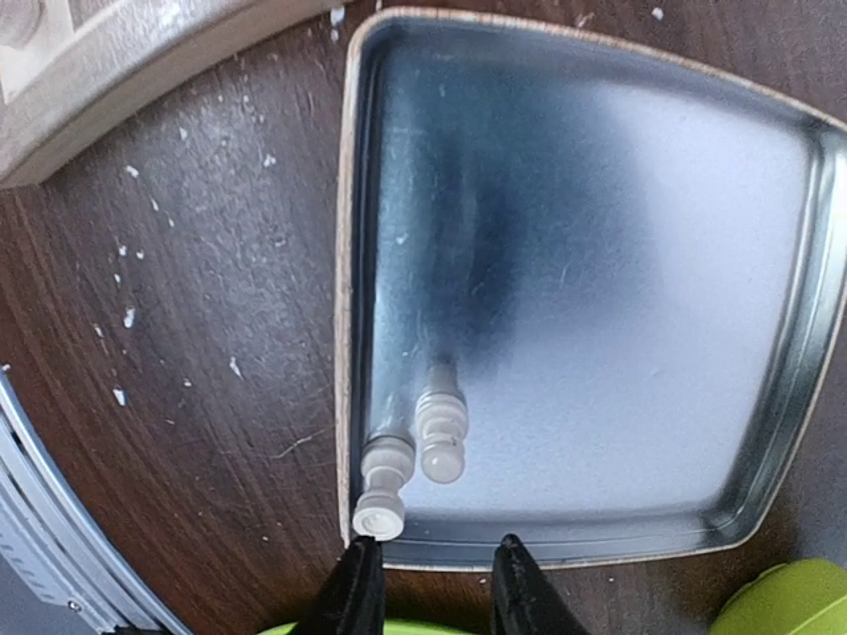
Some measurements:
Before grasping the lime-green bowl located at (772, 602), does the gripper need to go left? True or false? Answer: False
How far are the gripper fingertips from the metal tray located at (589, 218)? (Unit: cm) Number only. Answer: 9.4
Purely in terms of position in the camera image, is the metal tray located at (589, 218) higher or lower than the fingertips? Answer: Higher
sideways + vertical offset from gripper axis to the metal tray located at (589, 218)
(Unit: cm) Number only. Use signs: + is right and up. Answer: 4.2, 6.4
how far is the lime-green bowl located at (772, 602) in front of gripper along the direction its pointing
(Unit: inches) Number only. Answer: 0.5
